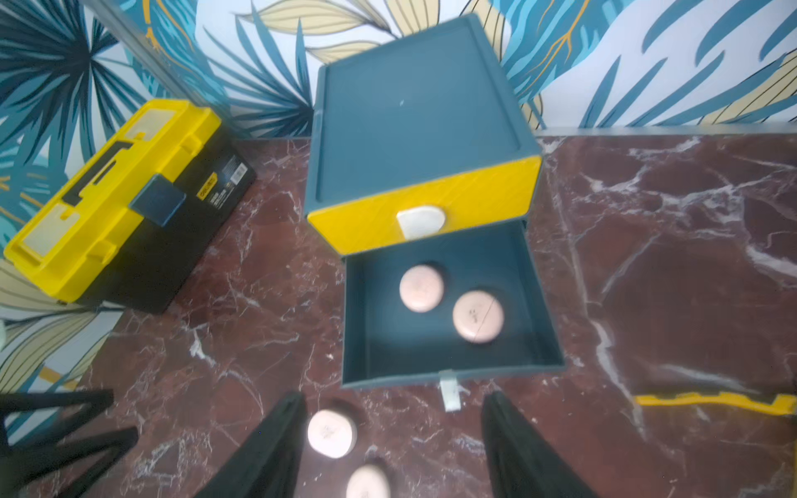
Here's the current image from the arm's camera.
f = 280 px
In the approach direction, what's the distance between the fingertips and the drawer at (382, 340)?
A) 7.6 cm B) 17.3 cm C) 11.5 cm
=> B)
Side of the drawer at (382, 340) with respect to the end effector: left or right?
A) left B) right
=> A)
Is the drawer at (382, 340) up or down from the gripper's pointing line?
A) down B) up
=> A)
